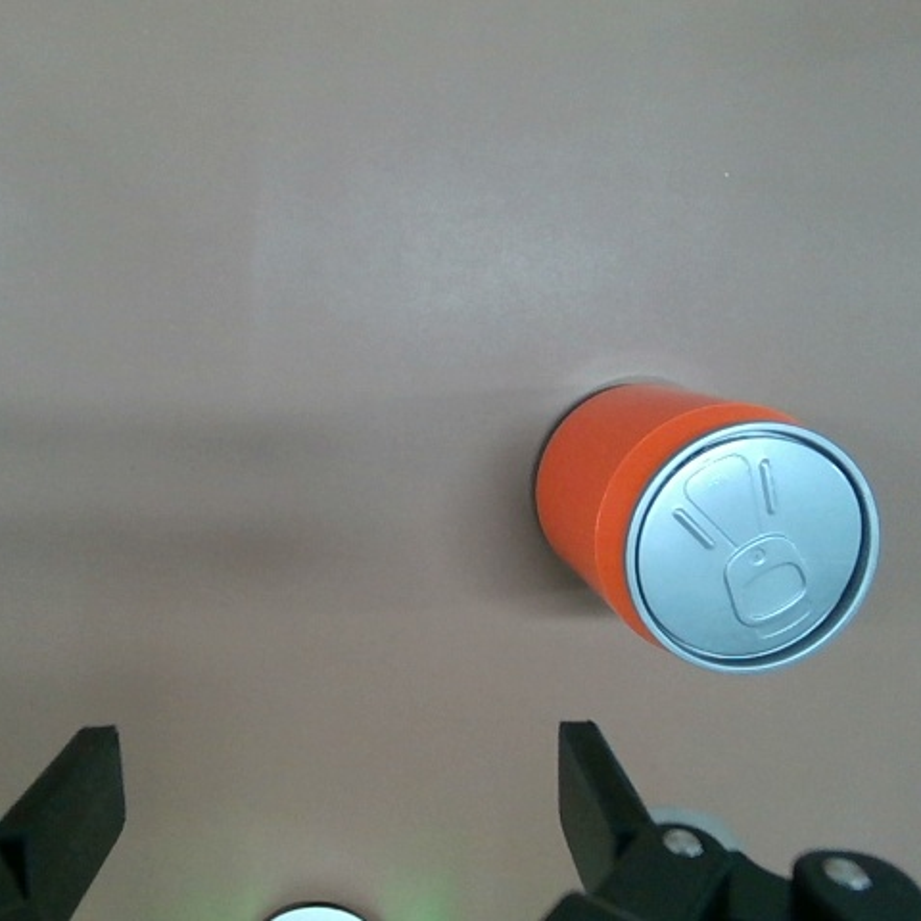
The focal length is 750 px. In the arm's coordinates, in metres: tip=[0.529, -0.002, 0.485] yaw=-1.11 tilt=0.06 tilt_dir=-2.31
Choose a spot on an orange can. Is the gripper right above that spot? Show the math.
Orange can: pixel (720, 522)
Going straight down, the gripper lands at: (360, 438)
Gap right in the image ≈ 0.223 m
Gap up in the image ≈ -0.029 m
Image right, in the arm's axes = (cos(yaw), sin(yaw)) = (cos(-1.11), sin(-1.11)) = (0.445, -0.896)
Image up, in the arm's axes = (-sin(yaw), cos(yaw)) = (0.896, 0.445)
Move = gap right × image right + gap up × image up = 0.223 × (0.445, -0.896) + (-0.029) × (0.896, 0.445) = (0.073, -0.213) m
Target = tip + move = (0.529, -0.002) + (0.073, -0.213) = (0.602, -0.215) m
Distance to move = √(0.073² + (-0.213)²) = 0.225 m
Lined up (within 0.02 m)? 0.225 ≥ 0.02, so no
